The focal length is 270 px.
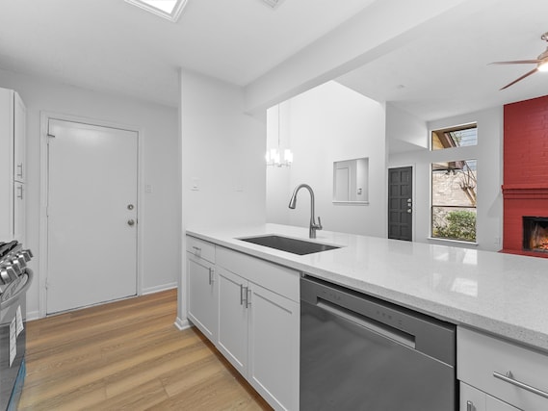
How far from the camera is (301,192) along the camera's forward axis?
6.24m

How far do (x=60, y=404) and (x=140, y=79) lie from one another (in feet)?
8.79

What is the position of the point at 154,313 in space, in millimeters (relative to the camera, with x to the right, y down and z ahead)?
(-1210, 1097, 2806)

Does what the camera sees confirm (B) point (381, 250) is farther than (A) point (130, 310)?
No

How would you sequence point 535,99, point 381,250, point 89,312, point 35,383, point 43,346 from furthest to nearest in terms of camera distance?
point 535,99
point 89,312
point 43,346
point 35,383
point 381,250

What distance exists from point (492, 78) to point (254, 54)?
10.9ft

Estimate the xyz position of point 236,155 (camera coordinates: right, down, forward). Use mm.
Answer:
(-395, -530, 2915)

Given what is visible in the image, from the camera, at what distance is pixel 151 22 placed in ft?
6.25

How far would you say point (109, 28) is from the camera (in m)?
1.97

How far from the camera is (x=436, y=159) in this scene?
221 inches

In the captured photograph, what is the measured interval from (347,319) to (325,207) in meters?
4.81

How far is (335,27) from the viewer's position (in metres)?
1.91

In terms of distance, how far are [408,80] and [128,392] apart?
14.4 ft

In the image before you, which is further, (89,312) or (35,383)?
(89,312)

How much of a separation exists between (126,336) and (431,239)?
5.65 m

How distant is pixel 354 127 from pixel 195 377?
464cm

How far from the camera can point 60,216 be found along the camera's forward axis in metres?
2.85

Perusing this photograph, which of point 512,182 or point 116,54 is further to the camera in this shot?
point 512,182

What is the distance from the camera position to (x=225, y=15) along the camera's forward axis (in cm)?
183

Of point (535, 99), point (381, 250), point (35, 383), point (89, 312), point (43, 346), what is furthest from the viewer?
point (535, 99)

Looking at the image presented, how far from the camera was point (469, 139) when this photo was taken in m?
5.21

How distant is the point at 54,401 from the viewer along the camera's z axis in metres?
1.60

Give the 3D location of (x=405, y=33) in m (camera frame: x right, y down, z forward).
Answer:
(0.75, -0.98, 1.55)
